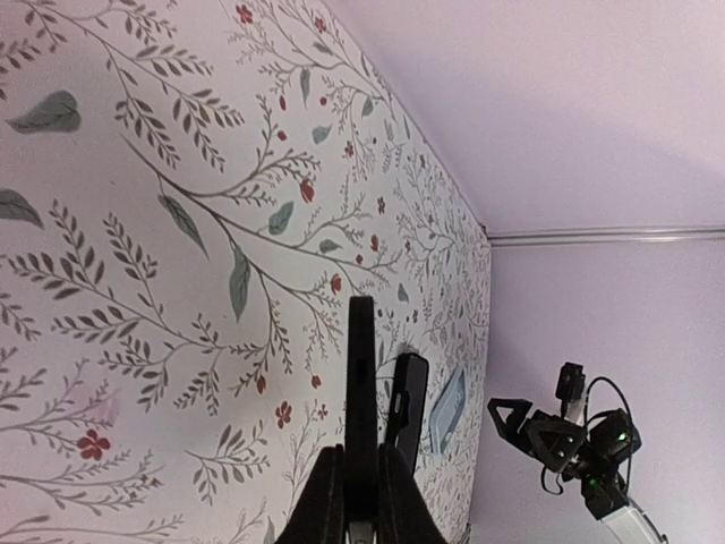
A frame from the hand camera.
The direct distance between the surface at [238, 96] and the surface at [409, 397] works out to thirty-two centimetres.
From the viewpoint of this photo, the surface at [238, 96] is twenty centimetres away.
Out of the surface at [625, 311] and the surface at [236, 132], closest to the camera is the surface at [236, 132].
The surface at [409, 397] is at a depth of thirty-eight centimetres.
